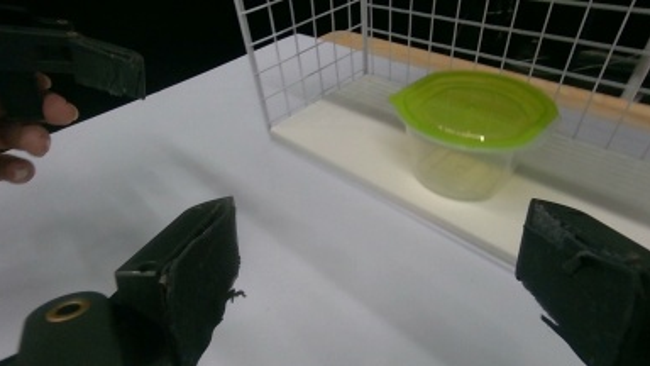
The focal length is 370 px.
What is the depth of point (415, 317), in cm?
22.7
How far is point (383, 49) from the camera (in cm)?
52.3
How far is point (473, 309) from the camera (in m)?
0.23
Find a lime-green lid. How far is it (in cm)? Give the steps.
Position in the image: (476, 127)
Endpoints: (396, 110), (556, 110)
Apparent size = 556 - 396 = 160 px
Actual size ≈ 10.6 cm
Distance from the camera = focal length * actual size / apparent size = 370 * 10.6 / 160 = 24.5 cm
